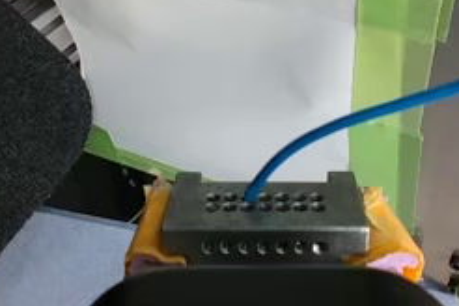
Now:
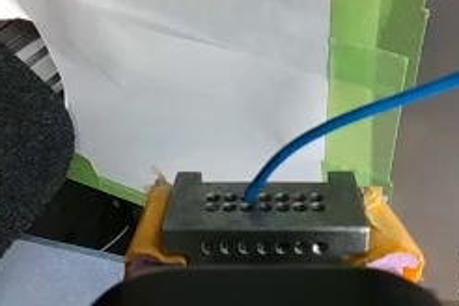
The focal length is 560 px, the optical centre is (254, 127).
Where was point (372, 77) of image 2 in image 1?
[403, 20]
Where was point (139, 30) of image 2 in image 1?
out of view
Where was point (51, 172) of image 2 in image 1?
[69, 142]
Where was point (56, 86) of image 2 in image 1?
[73, 56]
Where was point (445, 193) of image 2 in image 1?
out of view
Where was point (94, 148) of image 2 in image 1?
[111, 118]
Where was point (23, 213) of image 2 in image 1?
[43, 183]
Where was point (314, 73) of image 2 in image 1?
[341, 21]
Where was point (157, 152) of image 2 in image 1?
[176, 118]
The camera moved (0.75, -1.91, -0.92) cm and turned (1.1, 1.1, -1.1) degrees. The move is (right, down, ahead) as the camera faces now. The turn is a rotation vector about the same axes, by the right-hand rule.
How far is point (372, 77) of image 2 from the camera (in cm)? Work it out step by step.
Match in image 1: (403, 20)
Lens distortion: small
Corrected for the turn = (403, 20) rotated by (-1.1, -1.1, 1.1) degrees = (393, 34)
Parallax in y = 34 - 77 = -43 px
Pixels from centre = 34 - 127 = -93 px
Depth = (focal length · move down - pixels from centre · move ahead) / parallax = (560 · (-1.91) - (-93) · (-0.92)) / (-43) = (-1069.6 - 85.56) / (-43) = -1155.16 / (-43) = 26.9 cm
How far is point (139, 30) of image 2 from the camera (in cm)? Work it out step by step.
Match in image 1: out of view, so can't triangulate
Depth ≈ 36.0 cm
